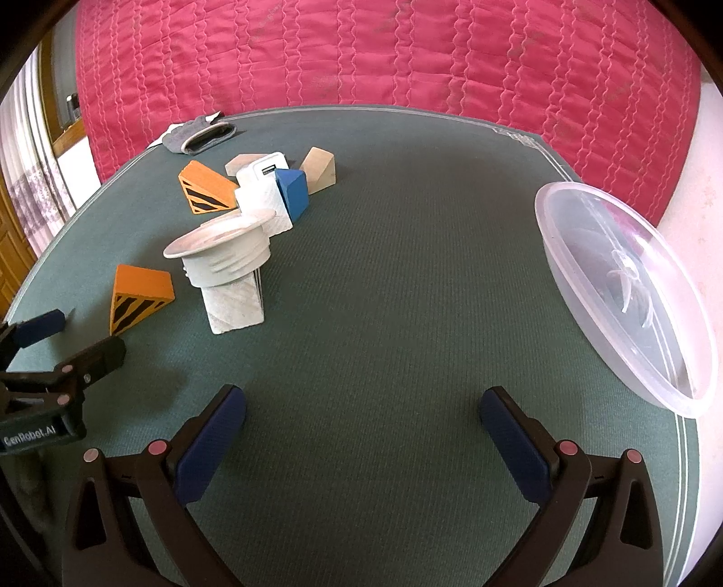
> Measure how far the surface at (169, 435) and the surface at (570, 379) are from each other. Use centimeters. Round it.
21 cm or so.
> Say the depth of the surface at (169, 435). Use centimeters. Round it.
Around 10 cm.
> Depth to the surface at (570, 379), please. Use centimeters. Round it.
The surface at (570, 379) sits about 12 cm away.
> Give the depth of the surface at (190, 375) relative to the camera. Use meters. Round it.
Approximately 0.12 m.
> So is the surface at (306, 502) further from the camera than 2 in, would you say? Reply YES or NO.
YES
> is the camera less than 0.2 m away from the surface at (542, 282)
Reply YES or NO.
YES
